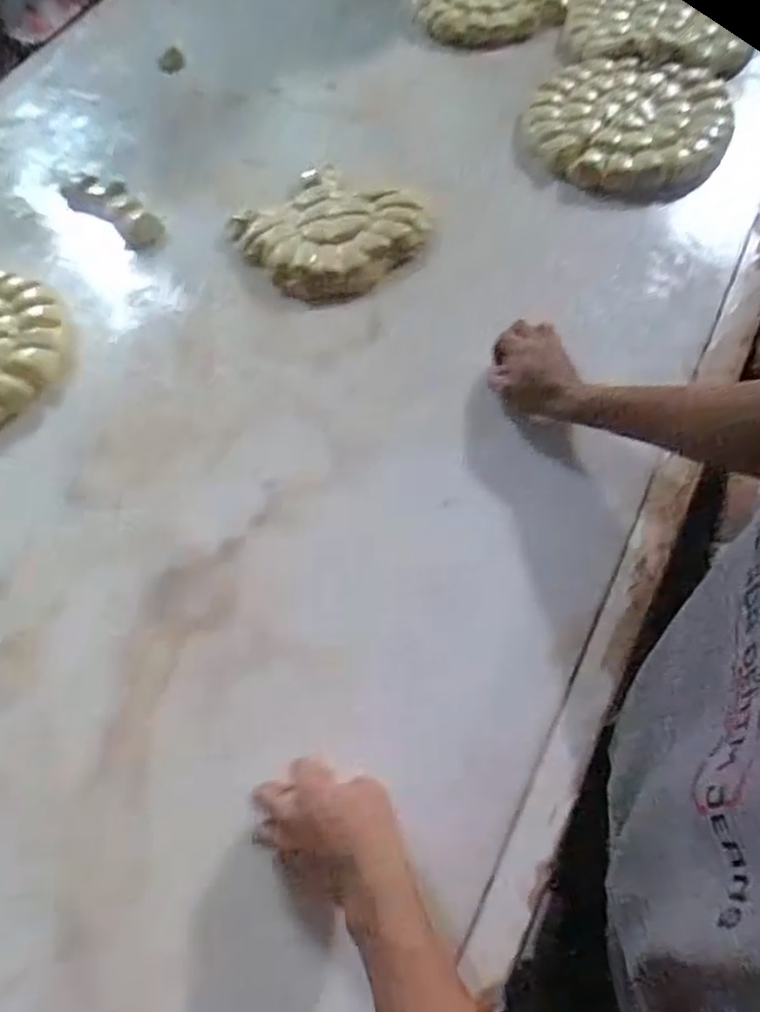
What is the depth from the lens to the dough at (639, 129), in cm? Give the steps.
Edge pixels: (518, 129), (734, 129)
True span across the view ~ 30.0 cm
Span in pixels = 734 - 518 = 216 px
Focal length ~ 670 px
Distance = focal length * true span / span in pixels = 670 * 30.0 / 216 = 93.1 cm
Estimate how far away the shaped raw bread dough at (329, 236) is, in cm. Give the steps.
Edge pixels: (272, 284), (417, 196)
True span across the view ~ 21.8 cm
Span in pixels = sqrt((417 - 272)**2 + (284 - 196)**2) = 170 px
Distance = focal length * true span / span in pixels = 670 * 21.8 / 170 = 85.9 cm
